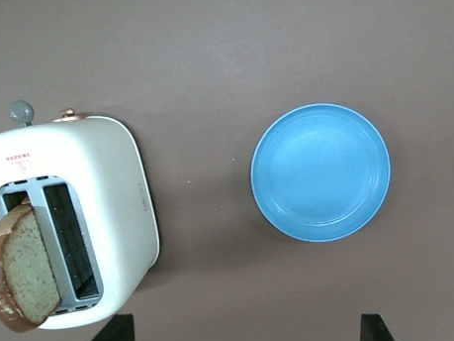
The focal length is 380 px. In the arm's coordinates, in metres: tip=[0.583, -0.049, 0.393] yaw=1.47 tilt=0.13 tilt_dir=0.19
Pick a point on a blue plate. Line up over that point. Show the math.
Blue plate: at (321, 165)
Going straight down, the gripper lands at: (255, 163)
Offset right in the picture ≈ 0.096 m
Offset up in the picture ≈ -0.008 m
Picture right, in the arm's axes = (cos(yaw), sin(yaw)) = (cos(1.47), sin(1.47)) = (0.101, 0.995)
Picture up, in the arm's axes = (-sin(yaw), cos(yaw)) = (-0.995, 0.101)
Move = offset right × picture right + offset up × picture up = 0.096 × (0.101, 0.995) + (-0.008) × (-0.995, 0.101) = (0.018, 0.095) m
Goal = tip + move = (0.583, -0.049) + (0.018, 0.095) = (0.601, 0.046) m
Length of the move = √(0.018² + 0.095²) = 0.097 m
Lined up before the move (within 0.02 m)? 0.097 ≥ 0.02, so no
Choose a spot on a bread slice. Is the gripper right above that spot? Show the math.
Bread slice: at (14, 264)
Going straight down, the gripper lands at: (255, 163)
Offset right in the picture ≈ -0.219 m
Offset up in the picture ≈ -0.050 m
Picture right, in the arm's axes = (cos(yaw), sin(yaw)) = (cos(1.47), sin(1.47)) = (0.101, 0.995)
Picture up, in the arm's axes = (-sin(yaw), cos(yaw)) = (-0.995, 0.101)
Move = offset right × picture right + offset up × picture up = -0.219 × (0.101, 0.995) + (-0.050) × (-0.995, 0.101) = (0.028, -0.223) m
Goal = tip + move = (0.583, -0.049) + (0.028, -0.223) = (0.611, -0.272) m
Length of the move = √(0.028² + (-0.223)²) = 0.225 m
Lined up (within 0.02 m)? 0.225 ≥ 0.02, so no
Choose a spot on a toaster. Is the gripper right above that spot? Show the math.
Toaster: at (75, 165)
Going straight down, the gripper lands at: (255, 163)
Offset right in the picture ≈ -0.181 m
Offset up in the picture ≈ 0.029 m
Picture right, in the arm's axes = (cos(yaw), sin(yaw)) = (cos(1.47), sin(1.47)) = (0.101, 0.995)
Picture up, in the arm's axes = (-sin(yaw), cos(yaw)) = (-0.995, 0.101)
Move = offset right × picture right + offset up × picture up = -0.181 × (0.101, 0.995) + 0.029 × (-0.995, 0.101) = (-0.047, -0.177) m
Goal = tip + move = (0.583, -0.049) + (-0.047, -0.177) = (0.536, -0.226) m
Length of the move = √((-0.047)² + (-0.177)²) = 0.183 m
Lined up (within 0.02 m)? 0.183 ≥ 0.02, so no
